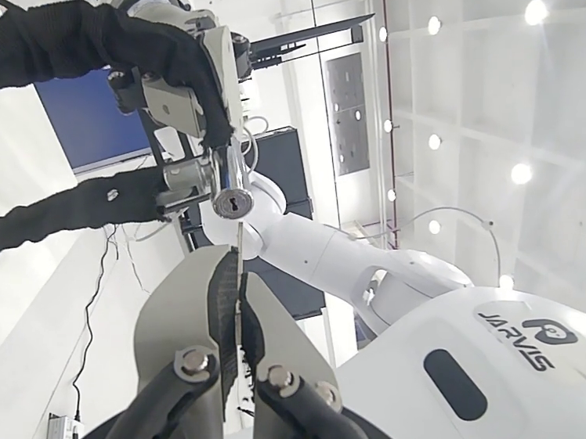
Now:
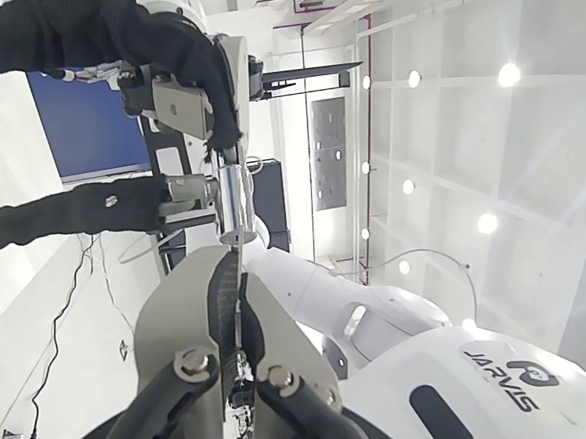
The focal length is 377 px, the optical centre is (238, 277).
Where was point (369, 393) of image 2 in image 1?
[384, 361]
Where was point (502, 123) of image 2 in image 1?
[532, 64]
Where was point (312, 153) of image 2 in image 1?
[331, 116]
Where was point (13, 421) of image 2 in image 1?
[57, 404]
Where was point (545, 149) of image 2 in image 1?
[580, 90]
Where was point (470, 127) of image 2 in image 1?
[497, 72]
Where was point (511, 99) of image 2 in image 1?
[540, 38]
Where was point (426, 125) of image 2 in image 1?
[450, 74]
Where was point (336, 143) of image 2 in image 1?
[355, 103]
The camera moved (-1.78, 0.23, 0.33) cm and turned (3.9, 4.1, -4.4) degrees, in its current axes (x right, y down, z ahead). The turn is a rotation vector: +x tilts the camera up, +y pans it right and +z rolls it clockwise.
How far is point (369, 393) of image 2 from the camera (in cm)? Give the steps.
In image 1: (384, 361)
Lens distortion: small
Corrected for the turn = (384, 361) rotated by (-3.9, -4.1, 4.4) degrees = (348, 396)
Disparity in x = 348 - 369 = -21 px
Pixels from centre = 348 - 238 = 110 px
Depth = (focal length * move right - pixels from centre * move ahead) / disparity = (377 * (-1.78) - 110 * 0.33) / (-21) = (-671.06 - 36.3) / (-21) = -707.36 / (-21) = 33.7 cm
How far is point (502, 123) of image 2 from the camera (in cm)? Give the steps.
In image 1: (532, 64)
Lens distortion: too large to triangulate
Depth by eye ≈ 392.0 cm
